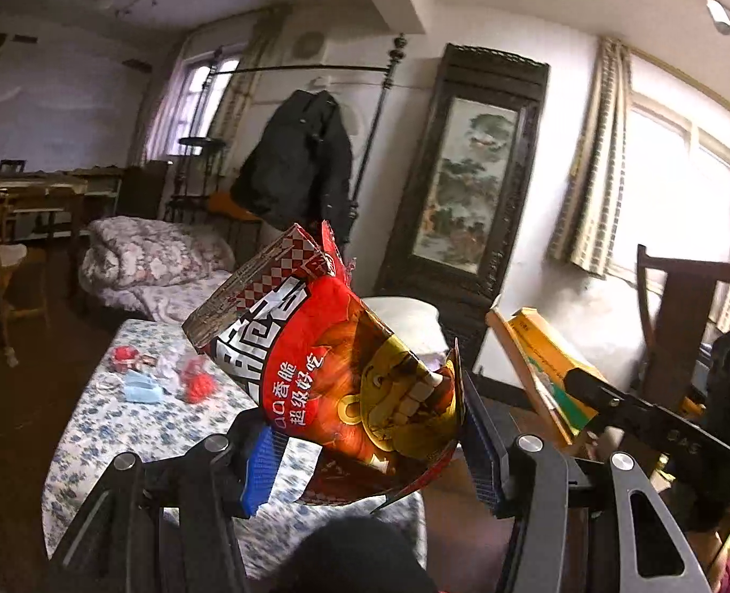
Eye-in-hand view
How far away does the bed at column 150, row 435 sit from the point where this was shot? Tell me briefly.
Answer: 34 cm, roughly.
Find the distance between the bed at column 150, row 435 and the point at column 373, row 478. Tell me briefly.
Answer: Looks like 40 cm.
Is the point at column 414, row 183 more in the foreground than the point at column 306, row 61?
Answer: Yes.
How far is the point at column 257, row 269 from where the picture was taken? Tell me briefly.
Answer: 9 cm from the camera.
Let me know the depth of the point at column 373, row 478. Tell me briefly.
Answer: Looks like 10 cm.
What's the camera depth reading for the point at column 182, row 237? Answer in a sentence.
Answer: It's about 157 cm away.
